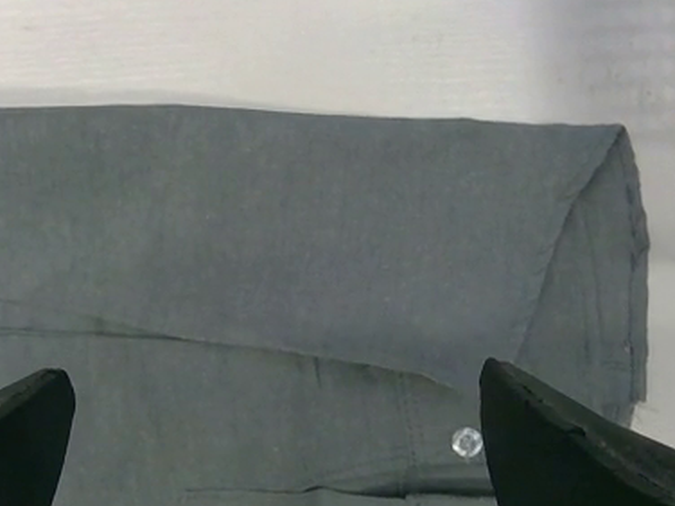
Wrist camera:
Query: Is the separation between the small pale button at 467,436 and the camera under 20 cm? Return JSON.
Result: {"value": false}
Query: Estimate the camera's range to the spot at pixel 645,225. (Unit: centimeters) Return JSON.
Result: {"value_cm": 28.8}
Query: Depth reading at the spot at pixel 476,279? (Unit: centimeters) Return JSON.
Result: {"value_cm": 28.2}
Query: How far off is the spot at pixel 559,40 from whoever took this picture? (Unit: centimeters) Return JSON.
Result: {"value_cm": 29.1}
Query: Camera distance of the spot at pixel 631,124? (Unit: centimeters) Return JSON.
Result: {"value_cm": 29.0}
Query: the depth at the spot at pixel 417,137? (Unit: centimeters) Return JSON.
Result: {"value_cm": 28.8}
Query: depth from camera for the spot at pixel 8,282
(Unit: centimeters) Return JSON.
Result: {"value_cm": 28.3}
